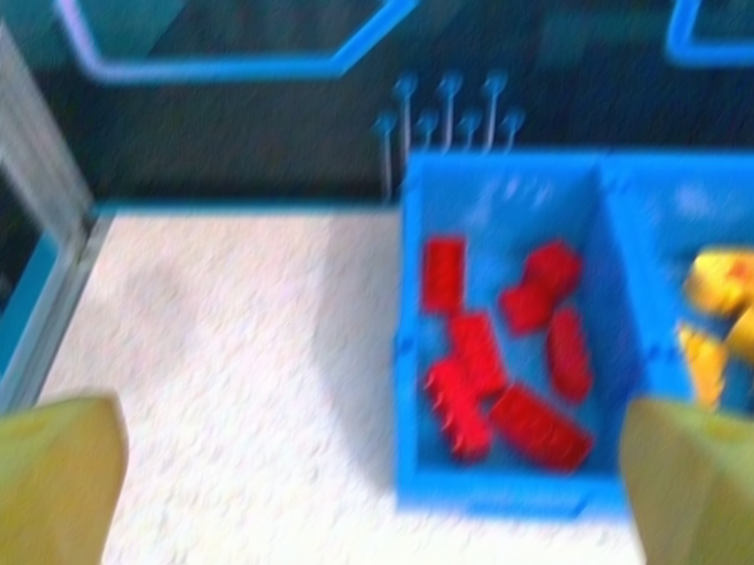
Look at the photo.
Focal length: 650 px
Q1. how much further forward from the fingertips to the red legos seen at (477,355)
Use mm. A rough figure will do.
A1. 302 millimetres

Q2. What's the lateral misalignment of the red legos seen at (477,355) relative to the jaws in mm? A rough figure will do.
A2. 79 millimetres to the right

